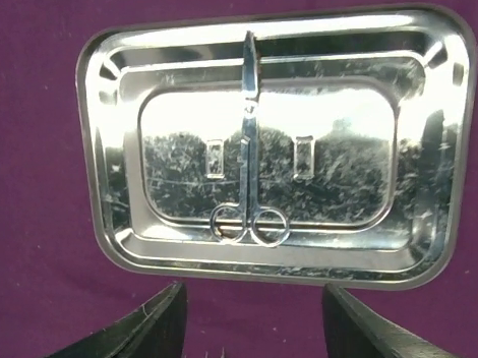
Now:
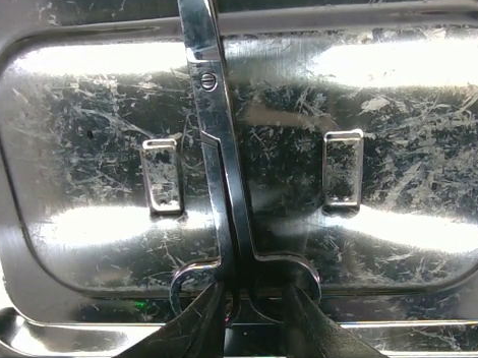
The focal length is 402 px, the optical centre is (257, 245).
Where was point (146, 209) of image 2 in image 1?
[205, 173]
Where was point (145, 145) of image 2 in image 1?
[208, 141]
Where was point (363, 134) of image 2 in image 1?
[314, 138]
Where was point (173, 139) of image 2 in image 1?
[222, 138]
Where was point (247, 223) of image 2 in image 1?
[256, 183]
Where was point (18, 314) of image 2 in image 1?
[134, 233]
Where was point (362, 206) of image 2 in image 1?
[314, 176]
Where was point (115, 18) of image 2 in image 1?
[200, 81]
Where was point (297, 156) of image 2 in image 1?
[281, 148]
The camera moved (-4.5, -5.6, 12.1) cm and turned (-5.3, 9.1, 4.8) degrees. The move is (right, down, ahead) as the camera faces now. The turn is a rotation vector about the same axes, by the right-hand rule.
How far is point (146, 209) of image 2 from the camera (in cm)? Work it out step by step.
Match in image 1: (205, 173)
Lens distortion: small
Without the rotation = (205, 173) rotated by (5.3, -9.1, -4.8) degrees = (128, 138)
Shift in y = 138 - 209 = -71 px
Pixels from centre = 138 - 245 = -107 px
Depth = (focal length * move down - pixels from centre * move ahead) / shift = (402 * (-5.6) - (-107) * 12.1) / (-71) = (-2251.2 - (-1294.7)) / (-71) = -956.5 / (-71) = 13.5 cm
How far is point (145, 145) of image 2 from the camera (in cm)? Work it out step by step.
Match in image 1: (208, 141)
Lens distortion: small
Without the rotation = (208, 141) rotated by (5.3, -9.1, -4.8) degrees = (128, 103)
Shift in y = 103 - 145 = -42 px
Pixels from centre = 103 - 245 = -142 px
Depth = (focal length * move down - pixels from centre * move ahead) / shift = (402 * (-5.6) - (-142) * 12.1) / (-42) = (-2251.2 - (-1718.2)) / (-42) = -533 / (-42) = 12.7 cm
